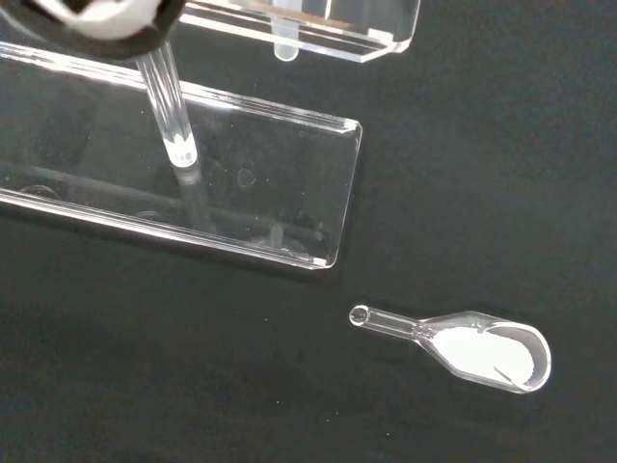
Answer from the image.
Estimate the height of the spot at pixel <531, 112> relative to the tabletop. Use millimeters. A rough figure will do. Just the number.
0

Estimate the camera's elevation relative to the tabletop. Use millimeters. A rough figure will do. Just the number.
320

